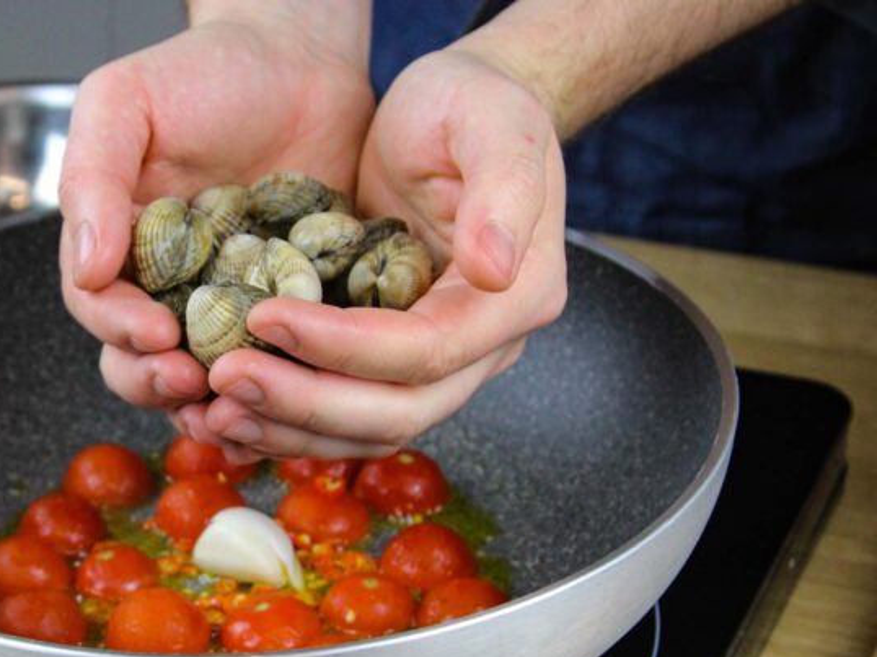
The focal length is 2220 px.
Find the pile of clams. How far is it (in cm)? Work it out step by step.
Pixel: (269, 256)
Edge pixels: (132, 260), (429, 253)
Size in the image = √((429 − 132)² + (260 − 253)²) = 297 px
True size ≈ 8.6 cm
Depth = focal length × true size / size in the image = 2220 × 8.6 / 297 = 64.3 cm
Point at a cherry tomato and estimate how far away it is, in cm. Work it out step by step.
Pixel: (427, 556)
Edge pixels: (382, 558), (475, 556)
Size in the image = √((475 − 382)² + (558 − 556)²) = 93 px
True size ≈ 2.7 cm
Depth = focal length × true size / size in the image = 2220 × 2.7 / 93 = 64.5 cm
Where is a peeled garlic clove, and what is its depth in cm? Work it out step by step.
Pixel: (248, 550)
Edge pixels: (202, 532), (300, 568)
Size in the image = √((300 − 202)² + (568 − 532)²) = 104 px
True size ≈ 3.1 cm
Depth = focal length × true size / size in the image = 2220 × 3.1 / 104 = 66.2 cm
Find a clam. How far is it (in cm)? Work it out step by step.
Pixel: (170, 243)
Edge pixels: (152, 291), (185, 202)
Size in the image = √((185 − 152)² + (291 − 202)²) = 95 px
True size ≈ 2.7 cm
Depth = focal length × true size / size in the image = 2220 × 2.7 / 95 = 63.1 cm
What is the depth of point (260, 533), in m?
0.651
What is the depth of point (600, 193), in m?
0.914
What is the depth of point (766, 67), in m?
0.860
